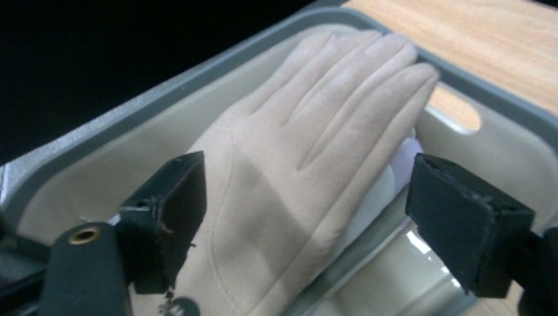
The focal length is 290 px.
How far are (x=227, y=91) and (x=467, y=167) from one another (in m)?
0.171

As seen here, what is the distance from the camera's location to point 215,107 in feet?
0.707

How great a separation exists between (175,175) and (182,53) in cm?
103.5

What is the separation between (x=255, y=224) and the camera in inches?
5.53

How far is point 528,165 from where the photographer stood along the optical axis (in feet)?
0.451

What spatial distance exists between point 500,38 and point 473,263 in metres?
0.297

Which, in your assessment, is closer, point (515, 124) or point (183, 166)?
point (183, 166)

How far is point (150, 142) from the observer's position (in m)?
0.209

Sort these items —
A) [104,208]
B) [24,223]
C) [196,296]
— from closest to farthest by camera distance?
1. [196,296]
2. [24,223]
3. [104,208]

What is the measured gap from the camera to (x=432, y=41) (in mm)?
290

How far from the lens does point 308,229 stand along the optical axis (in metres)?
0.132

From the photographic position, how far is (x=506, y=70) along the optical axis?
0.250m

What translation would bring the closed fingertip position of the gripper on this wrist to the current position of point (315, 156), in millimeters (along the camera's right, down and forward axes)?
(9, -10, 30)

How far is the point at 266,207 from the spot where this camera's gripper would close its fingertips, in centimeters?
3.6

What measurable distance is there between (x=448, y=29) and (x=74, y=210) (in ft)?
1.236

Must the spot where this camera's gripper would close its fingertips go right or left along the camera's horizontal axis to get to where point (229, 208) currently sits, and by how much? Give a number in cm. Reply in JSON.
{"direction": "left", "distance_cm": 3.3}

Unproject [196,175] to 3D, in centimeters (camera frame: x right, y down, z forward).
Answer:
(-2.5, 0.5, 9.0)

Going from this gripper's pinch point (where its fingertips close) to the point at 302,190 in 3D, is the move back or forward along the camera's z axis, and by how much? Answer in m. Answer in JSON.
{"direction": "forward", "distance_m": 0.025}

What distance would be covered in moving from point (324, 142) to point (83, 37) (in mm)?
967

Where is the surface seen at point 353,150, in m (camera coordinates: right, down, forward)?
(0.036, -0.004, 0.136)

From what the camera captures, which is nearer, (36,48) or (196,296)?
(196,296)

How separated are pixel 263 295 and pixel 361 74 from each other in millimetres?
122

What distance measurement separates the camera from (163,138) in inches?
8.31

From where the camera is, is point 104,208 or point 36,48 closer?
point 104,208

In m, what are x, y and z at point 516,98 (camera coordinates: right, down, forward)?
(0.112, -0.028, 0.133)

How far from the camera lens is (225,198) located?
141 millimetres

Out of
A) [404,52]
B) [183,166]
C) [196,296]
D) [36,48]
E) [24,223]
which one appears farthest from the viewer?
[36,48]
